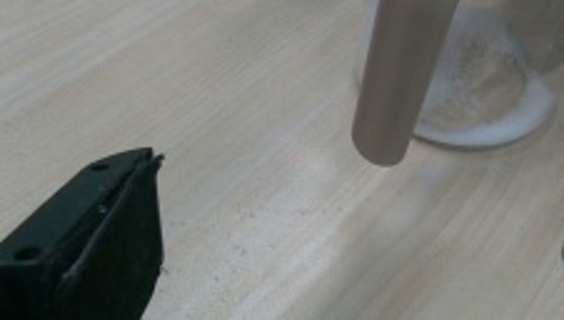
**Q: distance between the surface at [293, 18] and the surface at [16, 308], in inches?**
A straight line from the surface at [293, 18] to the surface at [16, 308] would be 7.4 inches long.

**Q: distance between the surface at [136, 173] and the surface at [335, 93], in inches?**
A straight line from the surface at [136, 173] to the surface at [335, 93] would be 5.0 inches long.

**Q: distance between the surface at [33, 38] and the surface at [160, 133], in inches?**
A straight line from the surface at [33, 38] to the surface at [160, 133] would be 2.9 inches long.

